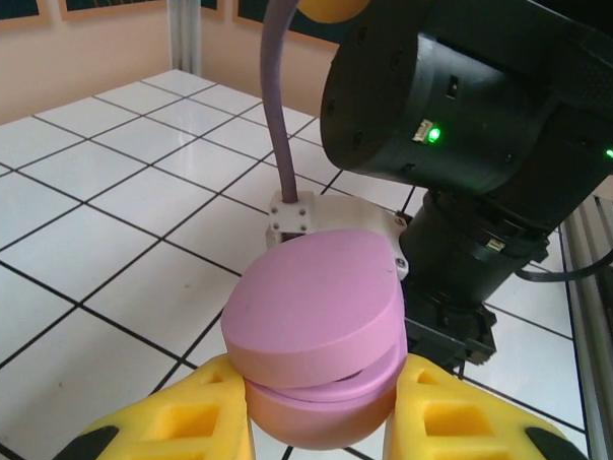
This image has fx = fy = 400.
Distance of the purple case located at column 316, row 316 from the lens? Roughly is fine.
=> 3 in.
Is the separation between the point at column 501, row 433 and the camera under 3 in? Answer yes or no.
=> Yes.
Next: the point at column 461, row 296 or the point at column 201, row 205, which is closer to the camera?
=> The point at column 461, row 296.
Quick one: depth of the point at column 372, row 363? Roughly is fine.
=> 3 in.
